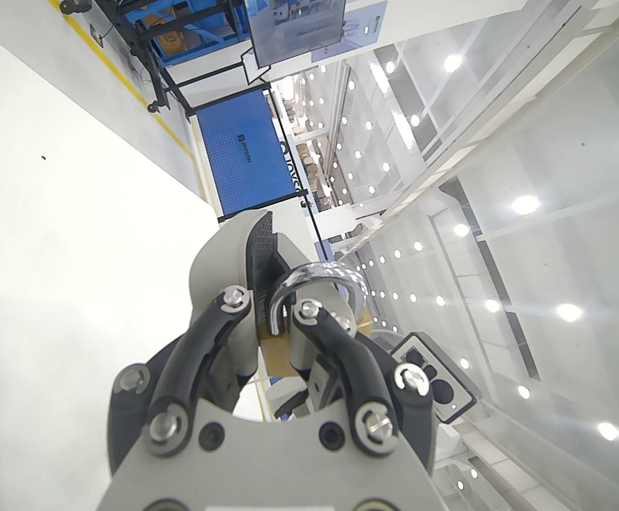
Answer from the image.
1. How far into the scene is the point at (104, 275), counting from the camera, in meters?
0.262
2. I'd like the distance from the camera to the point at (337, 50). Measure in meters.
3.146
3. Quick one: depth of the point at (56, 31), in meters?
1.191
